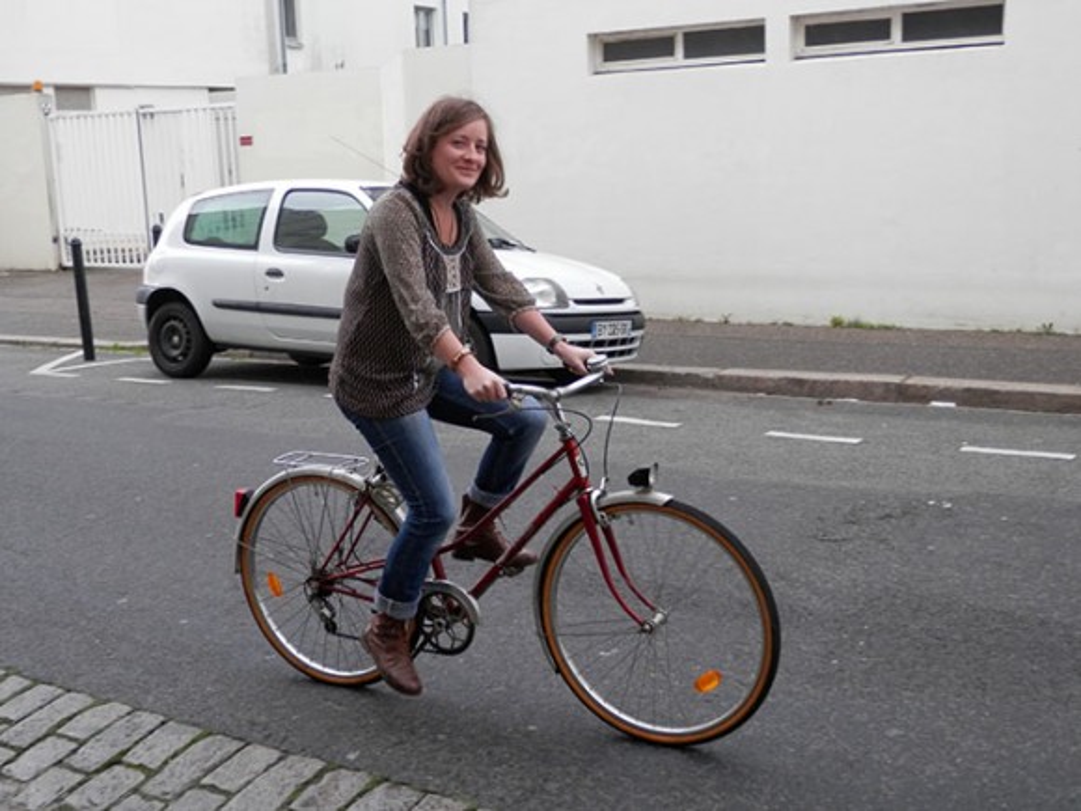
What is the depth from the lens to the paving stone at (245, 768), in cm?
396.9
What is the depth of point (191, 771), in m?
3.996
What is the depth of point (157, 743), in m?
4.137
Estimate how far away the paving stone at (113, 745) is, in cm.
418.8
